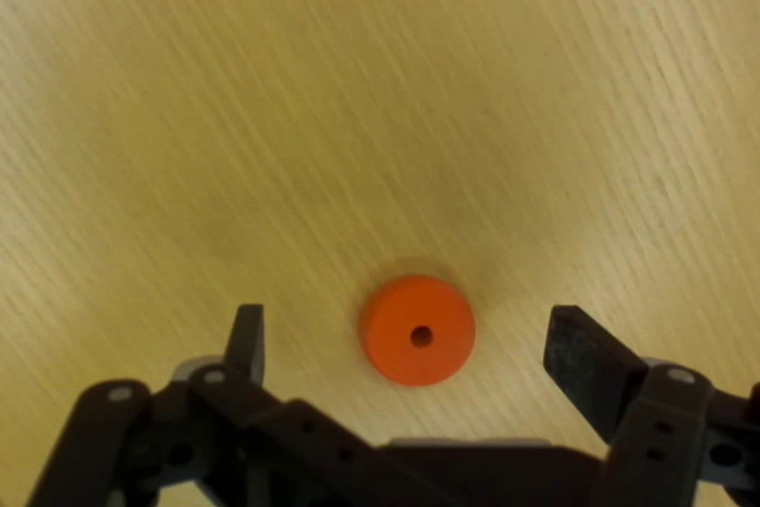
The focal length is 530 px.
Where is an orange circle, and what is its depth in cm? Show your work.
Pixel: (417, 316)
Edges: (357, 330), (475, 330)
Size in pixels = 475 - 357 = 118 px
Actual size: about 3.8 cm
Depth = focal length * actual size / size in pixels = 530 * 3.8 / 118 = 17.1 cm
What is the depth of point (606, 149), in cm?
17.0
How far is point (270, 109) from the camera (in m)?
0.16
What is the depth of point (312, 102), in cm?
16.3
